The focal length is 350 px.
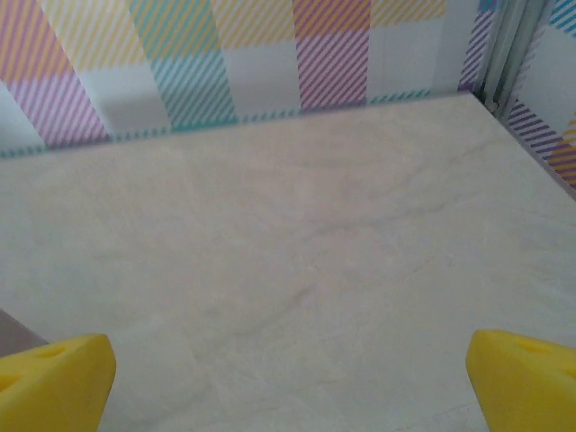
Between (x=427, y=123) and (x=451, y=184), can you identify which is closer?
(x=451, y=184)

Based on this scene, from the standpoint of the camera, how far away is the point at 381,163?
1.197ft

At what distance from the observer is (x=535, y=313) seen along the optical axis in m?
0.240

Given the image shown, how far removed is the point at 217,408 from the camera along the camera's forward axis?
220 millimetres

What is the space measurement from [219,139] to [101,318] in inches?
9.34

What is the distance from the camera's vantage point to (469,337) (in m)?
0.234

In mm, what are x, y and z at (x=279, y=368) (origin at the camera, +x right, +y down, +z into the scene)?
(-3, 100, 233)

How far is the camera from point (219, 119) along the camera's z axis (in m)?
0.476

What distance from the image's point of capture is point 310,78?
450mm

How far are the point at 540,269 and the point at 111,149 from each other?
457 millimetres

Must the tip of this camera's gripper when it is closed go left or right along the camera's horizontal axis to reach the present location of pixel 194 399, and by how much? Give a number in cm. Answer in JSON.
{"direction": "left", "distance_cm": 5.8}

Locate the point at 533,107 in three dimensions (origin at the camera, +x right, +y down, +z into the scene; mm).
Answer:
(300, -132, 421)

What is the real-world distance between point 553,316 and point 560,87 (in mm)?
279

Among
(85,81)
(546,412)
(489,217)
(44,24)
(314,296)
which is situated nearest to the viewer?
(546,412)

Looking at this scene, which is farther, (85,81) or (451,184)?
(85,81)

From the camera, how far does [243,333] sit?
25.2cm

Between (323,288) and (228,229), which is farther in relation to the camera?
(228,229)

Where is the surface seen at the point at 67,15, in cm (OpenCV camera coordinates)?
(-23.1, -21.6, 37.6)

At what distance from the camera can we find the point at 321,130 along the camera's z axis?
1.364 feet

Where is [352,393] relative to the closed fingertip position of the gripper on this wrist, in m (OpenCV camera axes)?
(0.041, 0.074, 0.125)

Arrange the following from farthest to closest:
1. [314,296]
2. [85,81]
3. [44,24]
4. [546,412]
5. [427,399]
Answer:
[85,81] > [44,24] > [314,296] > [427,399] > [546,412]

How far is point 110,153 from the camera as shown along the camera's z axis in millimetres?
430

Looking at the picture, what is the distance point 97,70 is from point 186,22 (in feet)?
0.407

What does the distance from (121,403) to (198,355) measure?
0.056 m

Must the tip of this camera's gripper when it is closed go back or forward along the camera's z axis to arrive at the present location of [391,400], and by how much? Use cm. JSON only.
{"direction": "forward", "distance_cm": 12.0}

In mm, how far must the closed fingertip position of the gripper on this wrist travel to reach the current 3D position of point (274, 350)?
159

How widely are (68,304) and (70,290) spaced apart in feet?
0.048
